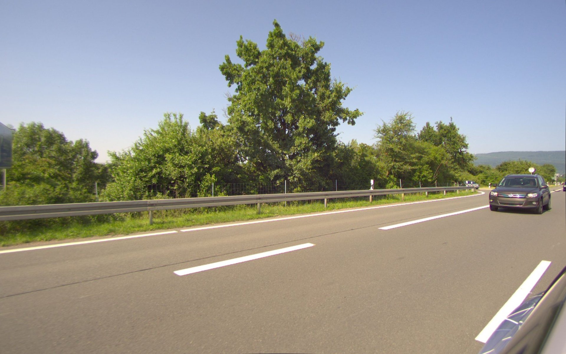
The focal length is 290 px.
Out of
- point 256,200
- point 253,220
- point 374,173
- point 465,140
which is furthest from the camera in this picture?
point 465,140

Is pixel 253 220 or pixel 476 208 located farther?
pixel 476 208

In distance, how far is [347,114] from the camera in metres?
15.6

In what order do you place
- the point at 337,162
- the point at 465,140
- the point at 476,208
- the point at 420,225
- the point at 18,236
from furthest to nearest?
the point at 465,140 > the point at 337,162 > the point at 476,208 > the point at 420,225 > the point at 18,236

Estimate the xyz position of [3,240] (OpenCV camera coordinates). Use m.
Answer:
(-6.20, 1.45, 6.58)

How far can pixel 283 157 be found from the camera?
16.3 m

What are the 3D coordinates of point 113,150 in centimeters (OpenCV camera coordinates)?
(-726, -100, 1285)

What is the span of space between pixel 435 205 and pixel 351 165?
6.71 m

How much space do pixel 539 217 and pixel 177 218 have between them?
1301cm

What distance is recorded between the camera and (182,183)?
12.5 meters

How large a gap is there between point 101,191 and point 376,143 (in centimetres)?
2399

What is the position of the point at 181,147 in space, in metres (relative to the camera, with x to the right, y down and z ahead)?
(-4.09, -1.06, 12.25)

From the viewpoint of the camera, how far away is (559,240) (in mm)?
6825

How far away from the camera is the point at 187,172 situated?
11933 mm

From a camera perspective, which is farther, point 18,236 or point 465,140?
point 465,140

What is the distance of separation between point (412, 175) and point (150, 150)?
21.9 m

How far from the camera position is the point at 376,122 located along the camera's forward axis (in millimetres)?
24315

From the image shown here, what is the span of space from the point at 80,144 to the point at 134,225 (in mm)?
14483

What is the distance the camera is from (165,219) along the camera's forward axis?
30.3 ft

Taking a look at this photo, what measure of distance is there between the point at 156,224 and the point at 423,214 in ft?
31.7

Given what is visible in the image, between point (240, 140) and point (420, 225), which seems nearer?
point (420, 225)

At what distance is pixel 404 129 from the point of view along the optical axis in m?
25.1

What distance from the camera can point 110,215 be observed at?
9.33 m
